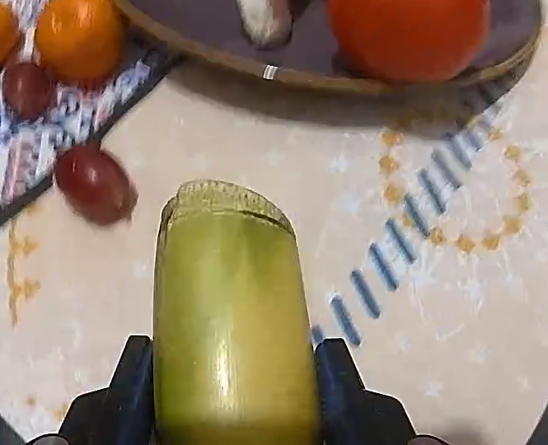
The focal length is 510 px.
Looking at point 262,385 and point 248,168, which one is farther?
point 248,168

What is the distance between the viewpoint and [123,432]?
0.268 ft

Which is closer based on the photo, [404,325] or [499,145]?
[404,325]

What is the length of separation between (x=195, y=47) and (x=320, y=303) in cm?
8.5

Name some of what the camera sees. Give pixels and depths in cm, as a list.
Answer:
- tomato (408, 7): 12.5 cm

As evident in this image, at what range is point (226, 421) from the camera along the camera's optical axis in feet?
0.314

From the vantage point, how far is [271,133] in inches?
6.42

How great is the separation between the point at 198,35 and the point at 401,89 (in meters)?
0.071

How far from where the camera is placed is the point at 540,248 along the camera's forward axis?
0.146 metres

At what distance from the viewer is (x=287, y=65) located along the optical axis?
6.43 inches

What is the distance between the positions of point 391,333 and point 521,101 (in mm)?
102

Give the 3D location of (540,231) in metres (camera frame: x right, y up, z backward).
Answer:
(0.086, -0.002, -0.149)

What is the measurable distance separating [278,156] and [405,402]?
0.271 ft

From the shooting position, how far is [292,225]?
149 millimetres

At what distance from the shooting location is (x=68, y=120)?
17.1 centimetres

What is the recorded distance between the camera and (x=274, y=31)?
0.543 ft

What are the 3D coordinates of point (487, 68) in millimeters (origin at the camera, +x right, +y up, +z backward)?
(72, 51, -154)

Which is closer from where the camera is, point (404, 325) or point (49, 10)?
point (404, 325)
